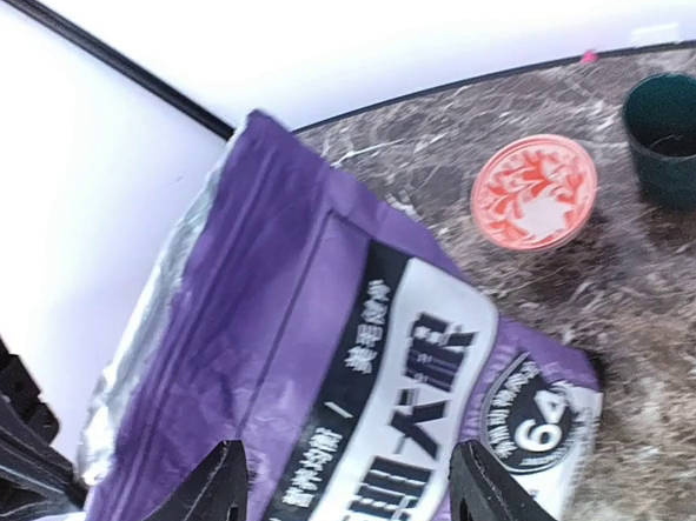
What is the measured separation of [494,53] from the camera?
467 millimetres

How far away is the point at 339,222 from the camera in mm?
140

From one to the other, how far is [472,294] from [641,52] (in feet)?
1.377

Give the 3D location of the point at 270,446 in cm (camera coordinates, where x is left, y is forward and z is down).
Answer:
(2.6, 12.5, 6.3)

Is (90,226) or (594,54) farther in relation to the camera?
(90,226)

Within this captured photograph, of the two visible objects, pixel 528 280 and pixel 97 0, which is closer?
pixel 528 280

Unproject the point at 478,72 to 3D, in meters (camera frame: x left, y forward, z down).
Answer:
(-0.185, 0.509, -0.266)

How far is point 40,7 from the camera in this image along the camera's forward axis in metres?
0.535

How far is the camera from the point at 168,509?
6.1 centimetres

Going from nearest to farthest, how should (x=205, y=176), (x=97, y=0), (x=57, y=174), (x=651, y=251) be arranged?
(x=651, y=251), (x=97, y=0), (x=57, y=174), (x=205, y=176)

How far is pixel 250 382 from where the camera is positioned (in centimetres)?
12.2

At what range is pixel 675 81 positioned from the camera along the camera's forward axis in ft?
0.739

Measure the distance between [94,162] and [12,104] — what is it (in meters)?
0.220

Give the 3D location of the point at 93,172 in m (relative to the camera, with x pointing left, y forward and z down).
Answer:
(0.506, 0.682, -0.175)

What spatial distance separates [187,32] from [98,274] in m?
0.488

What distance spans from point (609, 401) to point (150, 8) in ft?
2.694

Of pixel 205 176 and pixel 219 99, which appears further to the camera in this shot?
pixel 205 176

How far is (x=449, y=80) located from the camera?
0.546 meters

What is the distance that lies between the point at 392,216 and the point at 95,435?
0.422 ft

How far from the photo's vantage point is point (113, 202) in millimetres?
715

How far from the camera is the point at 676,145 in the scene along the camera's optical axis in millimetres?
265

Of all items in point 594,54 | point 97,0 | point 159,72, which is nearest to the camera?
point 594,54

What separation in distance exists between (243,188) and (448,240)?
1.122ft
